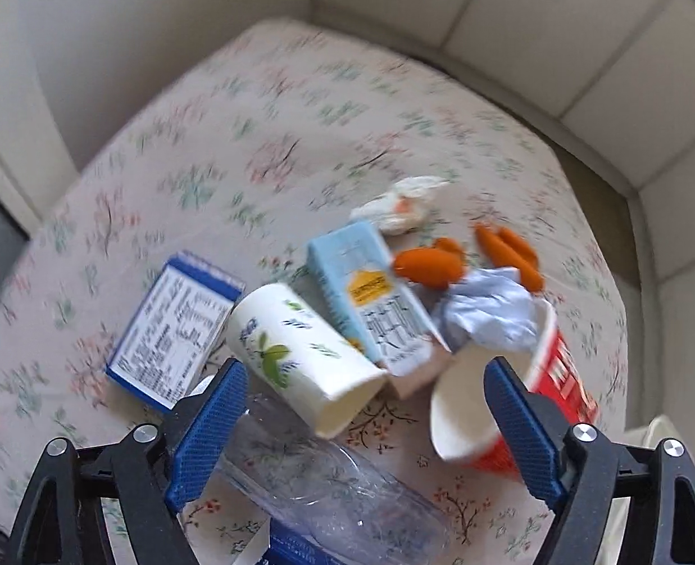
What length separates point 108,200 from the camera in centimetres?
23.4

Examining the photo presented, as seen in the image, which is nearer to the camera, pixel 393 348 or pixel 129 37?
pixel 393 348

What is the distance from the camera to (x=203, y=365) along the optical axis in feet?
0.68

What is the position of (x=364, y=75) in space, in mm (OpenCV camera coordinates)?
(17, -237, 347)

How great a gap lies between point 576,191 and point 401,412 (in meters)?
0.93

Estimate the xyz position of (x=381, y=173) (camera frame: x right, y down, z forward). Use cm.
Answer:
(3.0, -9.8, 30.2)

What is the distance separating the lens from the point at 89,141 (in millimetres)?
359

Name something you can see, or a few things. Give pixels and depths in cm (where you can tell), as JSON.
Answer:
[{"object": "clear plastic bottle", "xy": [335, 491]}, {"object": "paper cup", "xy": [307, 356], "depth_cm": 15.7}, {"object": "tissue", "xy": [403, 204], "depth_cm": 26.8}, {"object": "floral tablecloth", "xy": [279, 142], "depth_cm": 28.7}, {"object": "red tub", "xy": [467, 402], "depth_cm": 21.1}, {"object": "light-blue carton", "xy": [375, 299], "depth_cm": 22.7}]

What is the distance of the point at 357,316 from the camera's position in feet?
0.72

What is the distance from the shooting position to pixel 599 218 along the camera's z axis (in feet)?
2.68

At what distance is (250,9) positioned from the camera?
535mm

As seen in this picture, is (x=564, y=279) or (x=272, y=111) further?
(x=564, y=279)

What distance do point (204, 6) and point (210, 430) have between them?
0.63m

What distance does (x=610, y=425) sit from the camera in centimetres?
27.2

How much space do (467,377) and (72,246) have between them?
0.32 meters

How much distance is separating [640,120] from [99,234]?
1.20m

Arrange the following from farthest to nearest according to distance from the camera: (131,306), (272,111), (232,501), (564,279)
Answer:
(564,279) > (272,111) > (131,306) > (232,501)

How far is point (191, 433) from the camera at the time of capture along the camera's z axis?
0.240ft
